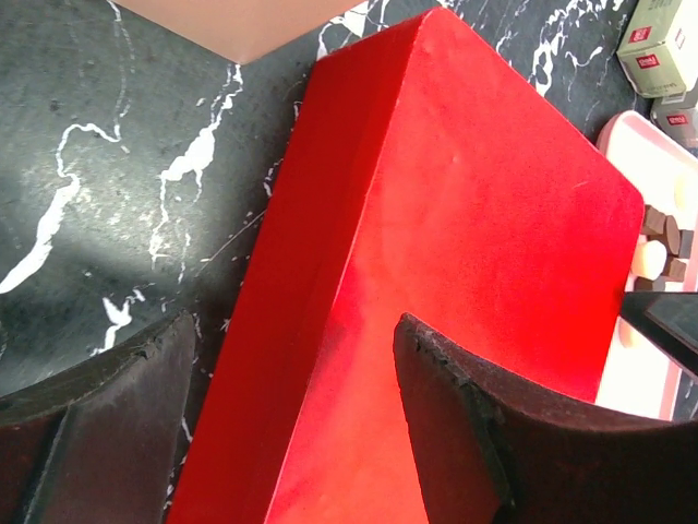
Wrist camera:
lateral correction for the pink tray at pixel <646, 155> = right
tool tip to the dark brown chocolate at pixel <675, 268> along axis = 189 millimetres
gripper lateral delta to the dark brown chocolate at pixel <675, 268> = right 346 millimetres
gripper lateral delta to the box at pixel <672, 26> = right 270 millimetres
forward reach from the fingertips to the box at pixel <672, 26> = 265 millimetres
